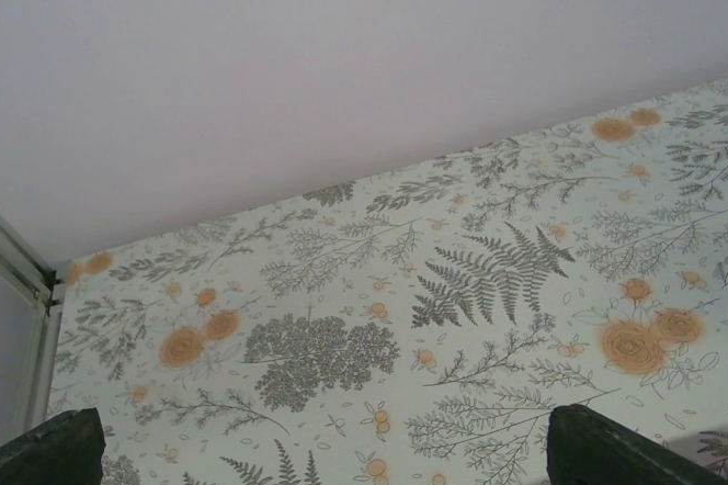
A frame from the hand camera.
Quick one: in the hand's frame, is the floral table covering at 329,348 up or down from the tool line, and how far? Down: 16.2 cm.
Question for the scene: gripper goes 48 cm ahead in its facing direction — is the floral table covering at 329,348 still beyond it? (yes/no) No.
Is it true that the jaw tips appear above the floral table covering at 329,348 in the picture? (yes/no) No.
